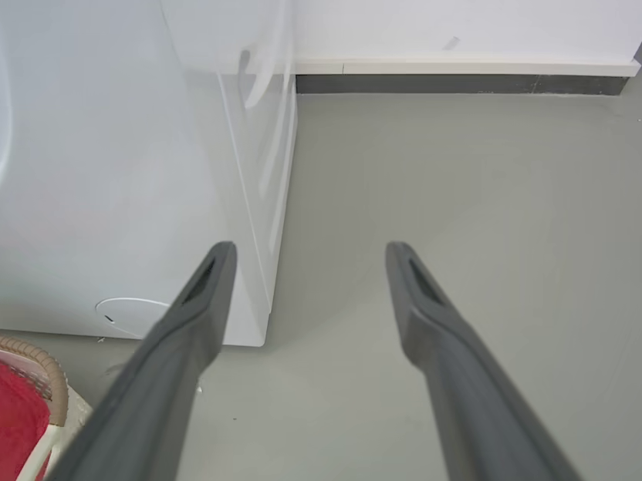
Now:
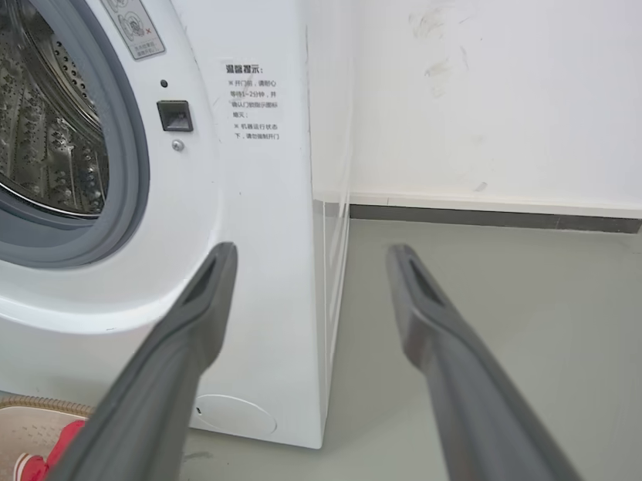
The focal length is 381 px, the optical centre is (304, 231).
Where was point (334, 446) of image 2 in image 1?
[280, 343]
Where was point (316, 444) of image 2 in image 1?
[258, 342]
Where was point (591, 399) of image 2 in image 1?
[564, 273]
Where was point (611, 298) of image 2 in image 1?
[589, 166]
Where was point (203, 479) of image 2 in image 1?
hidden
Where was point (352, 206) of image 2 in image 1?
[299, 78]
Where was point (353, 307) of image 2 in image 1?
[302, 192]
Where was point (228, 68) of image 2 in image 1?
out of view
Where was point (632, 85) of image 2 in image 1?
out of view
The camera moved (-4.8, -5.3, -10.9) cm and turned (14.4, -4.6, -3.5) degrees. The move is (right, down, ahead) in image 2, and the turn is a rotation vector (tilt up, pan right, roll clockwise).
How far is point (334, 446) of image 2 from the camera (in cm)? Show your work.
Same point in image 1: (280, 343)
Lens distortion: small
Corrected for the turn = (280, 343) rotated by (-14.4, 4.6, 3.5) degrees = (299, 456)
Disparity in x = 299 - 334 = -35 px
Pixels from centre = 299 - 304 = -5 px
Depth = (focal length * move right - pixels from centre * move ahead) / disparity = (381 * (-4.8) - (-5) * (-10.9)) / (-35) = (-1828.8 - 54.5) / (-35) = -1883.3 / (-35) = 53.8 cm
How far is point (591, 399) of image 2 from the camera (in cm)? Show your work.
Same point in image 1: (564, 273)
Lens distortion: too large to triangulate
Estimated depth: about 56.8 cm
